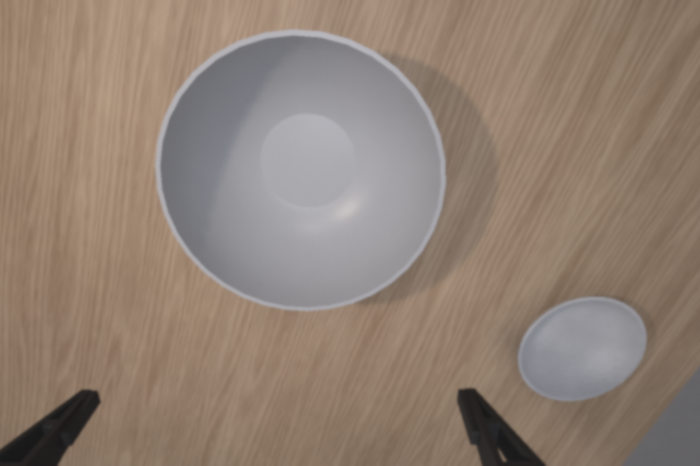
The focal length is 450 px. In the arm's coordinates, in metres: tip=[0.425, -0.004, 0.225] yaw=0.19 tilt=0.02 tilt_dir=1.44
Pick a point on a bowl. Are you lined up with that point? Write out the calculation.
Bowl: at (300, 170)
Going straight down, the gripper lands at: (318, 171)
Gap right in the picture: about -0.013 m
Gap up in the picture: about 0.000 m
Picture right, in the arm's axes = (cos(yaw), sin(yaw)) = (cos(0.19), sin(0.19)) = (0.982, 0.189)
Picture up, in the arm's axes = (-sin(yaw), cos(yaw)) = (-0.189, 0.982)
Move = gap right * picture right + gap up * picture up = -0.013 * (0.982, 0.189) + 0.000 * (-0.189, 0.982) = (-0.013, -0.002) m
Target = tip + move = (0.425, -0.004) + (-0.013, -0.002) = (0.412, -0.006) m
Distance to move = sqrt((-0.013)^2 + (-0.002)^2) = 0.013 m
Lined up (within 0.02 m)? 0.013 < 0.02, so yes
